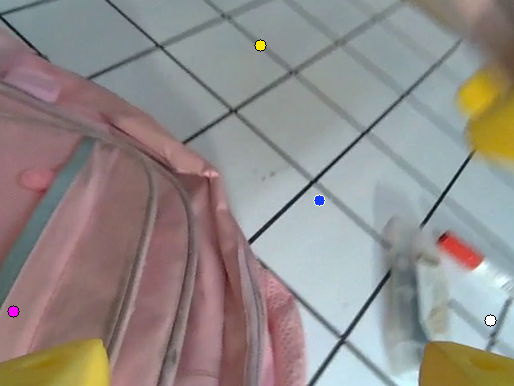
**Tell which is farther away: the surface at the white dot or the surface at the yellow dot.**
the surface at the yellow dot

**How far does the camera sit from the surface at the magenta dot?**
~18.9 centimetres

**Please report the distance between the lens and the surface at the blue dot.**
~39.9 centimetres

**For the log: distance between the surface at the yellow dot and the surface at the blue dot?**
~20.0 centimetres

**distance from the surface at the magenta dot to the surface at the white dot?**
~36.6 centimetres

